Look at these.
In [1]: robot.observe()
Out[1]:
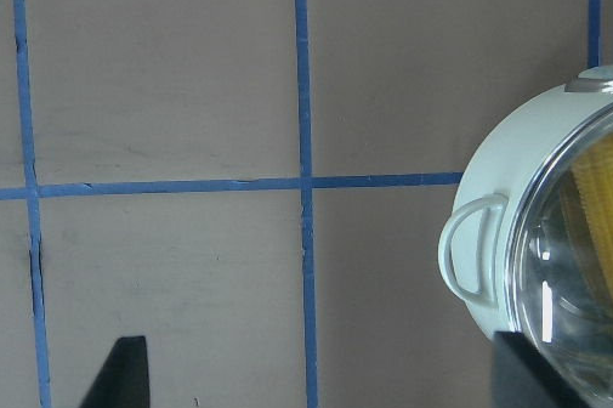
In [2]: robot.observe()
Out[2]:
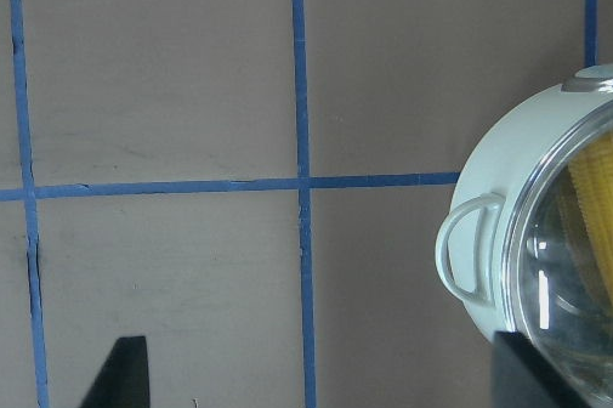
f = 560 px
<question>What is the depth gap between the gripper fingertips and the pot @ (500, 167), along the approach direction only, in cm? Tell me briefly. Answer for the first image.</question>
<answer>22.9cm along the approach axis.</answer>
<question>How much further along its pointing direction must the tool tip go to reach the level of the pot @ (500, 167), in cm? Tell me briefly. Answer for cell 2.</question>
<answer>I'd say 22.5cm.</answer>
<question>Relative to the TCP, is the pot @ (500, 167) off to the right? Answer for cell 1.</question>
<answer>Yes.</answer>
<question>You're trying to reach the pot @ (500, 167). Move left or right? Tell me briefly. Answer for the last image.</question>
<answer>Right.</answer>
